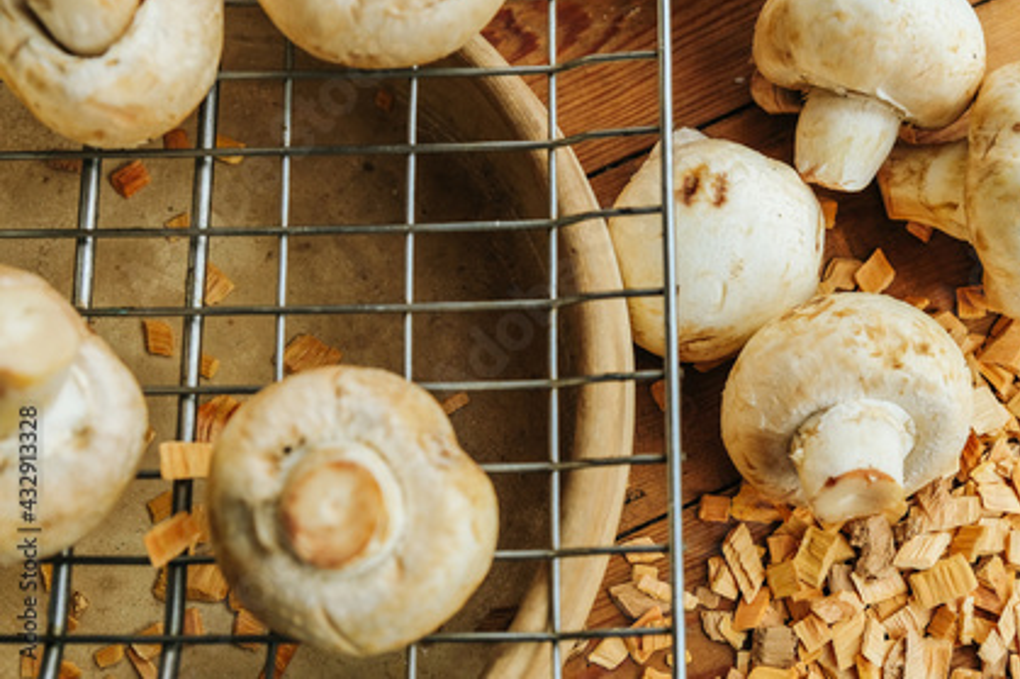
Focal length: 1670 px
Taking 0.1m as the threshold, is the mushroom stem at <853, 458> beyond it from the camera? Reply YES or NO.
YES.
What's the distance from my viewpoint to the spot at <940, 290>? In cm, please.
37.3cm.
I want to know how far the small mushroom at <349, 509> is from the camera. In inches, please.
10.1in.
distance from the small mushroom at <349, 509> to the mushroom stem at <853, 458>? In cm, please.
10.8cm.
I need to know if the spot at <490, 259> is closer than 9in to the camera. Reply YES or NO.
NO.
